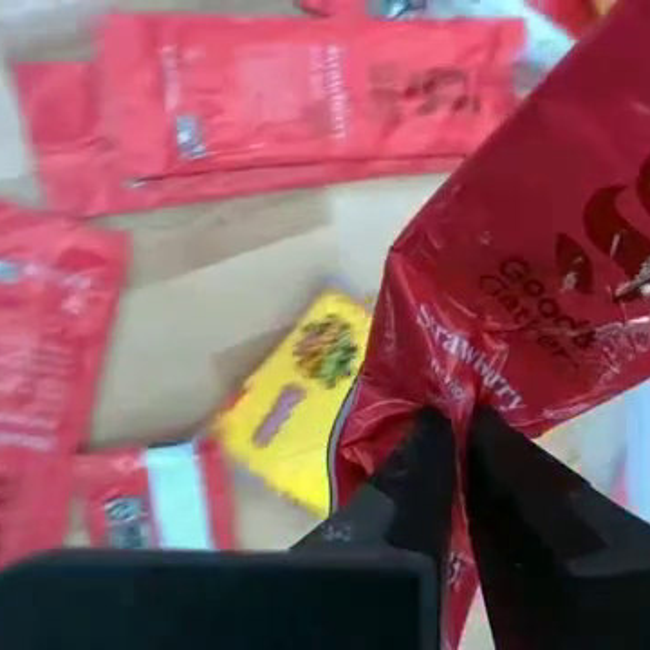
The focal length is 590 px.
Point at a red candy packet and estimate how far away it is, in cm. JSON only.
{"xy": [237, 92], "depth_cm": 20.2}
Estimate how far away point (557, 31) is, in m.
0.237
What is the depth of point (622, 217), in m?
0.087
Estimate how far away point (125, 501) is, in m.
0.204
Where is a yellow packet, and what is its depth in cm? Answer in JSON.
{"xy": [273, 427], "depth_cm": 21.8}
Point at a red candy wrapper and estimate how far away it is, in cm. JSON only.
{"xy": [37, 268], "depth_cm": 18.7}
